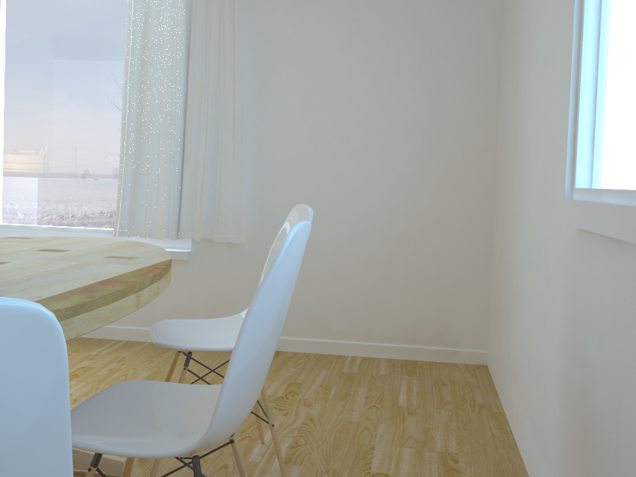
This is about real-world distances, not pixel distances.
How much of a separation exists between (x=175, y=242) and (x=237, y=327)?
170 centimetres

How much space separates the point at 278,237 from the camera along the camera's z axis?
7.82 feet

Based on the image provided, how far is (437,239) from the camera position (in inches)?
143

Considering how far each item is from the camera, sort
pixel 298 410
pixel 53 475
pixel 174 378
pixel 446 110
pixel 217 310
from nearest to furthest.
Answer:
1. pixel 53 475
2. pixel 298 410
3. pixel 174 378
4. pixel 446 110
5. pixel 217 310

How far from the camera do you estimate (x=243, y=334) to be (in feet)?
4.04

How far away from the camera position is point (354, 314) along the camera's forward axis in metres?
3.74

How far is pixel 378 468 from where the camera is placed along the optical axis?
91.2 inches

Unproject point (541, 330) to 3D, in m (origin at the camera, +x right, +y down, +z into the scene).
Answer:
(0.73, 0.30, 2.15)

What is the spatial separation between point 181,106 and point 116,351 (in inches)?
55.1

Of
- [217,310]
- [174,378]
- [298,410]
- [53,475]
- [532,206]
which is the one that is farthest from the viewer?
[217,310]

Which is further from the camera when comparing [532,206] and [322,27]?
[322,27]

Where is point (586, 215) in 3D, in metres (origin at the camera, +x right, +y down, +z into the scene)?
(0.59, -0.05, 1.44)

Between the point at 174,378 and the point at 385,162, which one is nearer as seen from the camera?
the point at 174,378

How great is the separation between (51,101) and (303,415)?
2.50m

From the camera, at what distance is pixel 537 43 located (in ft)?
7.89

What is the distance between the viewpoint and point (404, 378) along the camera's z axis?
3.35 m

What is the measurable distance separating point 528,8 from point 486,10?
89cm

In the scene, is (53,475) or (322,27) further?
(322,27)

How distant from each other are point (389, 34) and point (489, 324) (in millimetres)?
1681

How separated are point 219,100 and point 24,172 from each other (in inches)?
52.8

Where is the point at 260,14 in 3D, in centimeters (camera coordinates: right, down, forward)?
(-32, -126, 367)

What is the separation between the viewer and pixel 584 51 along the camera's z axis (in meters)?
1.59

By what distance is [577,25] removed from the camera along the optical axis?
1612mm
